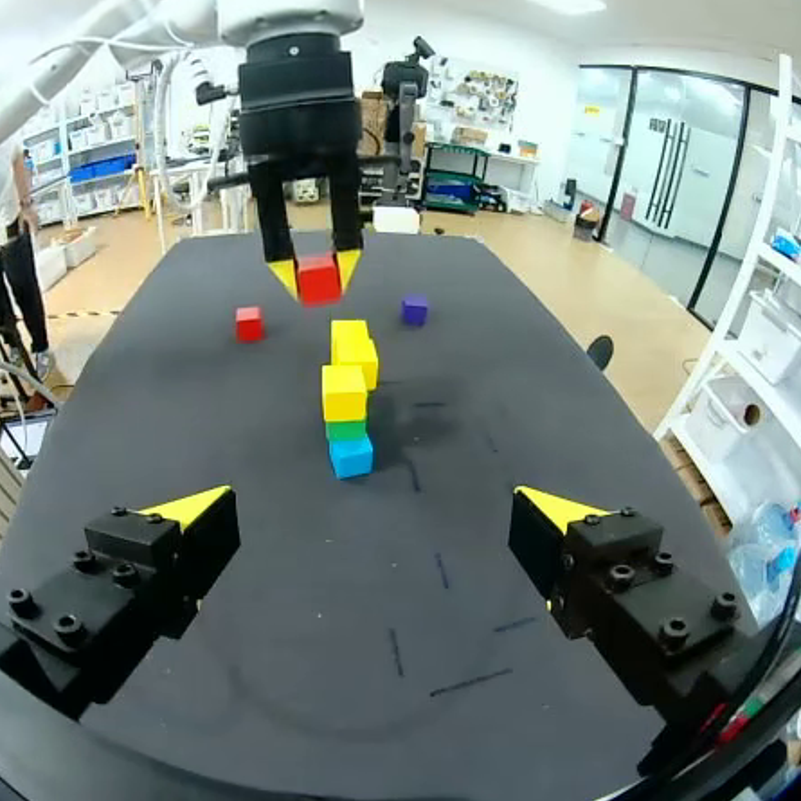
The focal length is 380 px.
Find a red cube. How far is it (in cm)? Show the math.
Position in the image: (317, 274)
Edge pixels: (315, 257), (321, 303)
Span in the image = sqrt((321 - 315)**2 + (303 - 257)**2) = 46 px
Actual span ~ 3.6 cm
Depth = focal length * actual span / span in the image = 380 * 3.6 / 46 = 29.7 cm
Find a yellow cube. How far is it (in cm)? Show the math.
Position in the image: (342, 382)
Edge pixels: (344, 366), (344, 420)
Span in the image = 420 - 366 = 54 px
Actual span ~ 4.0 cm
Depth = focal length * actual span / span in the image = 380 * 4.0 / 54 = 28.1 cm
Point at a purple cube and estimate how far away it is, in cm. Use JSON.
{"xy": [414, 308], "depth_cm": 49.6}
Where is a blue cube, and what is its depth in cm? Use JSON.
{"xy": [350, 454], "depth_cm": 29.2}
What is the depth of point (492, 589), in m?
0.234
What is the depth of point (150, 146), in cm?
310.7
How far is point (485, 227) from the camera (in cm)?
355.4
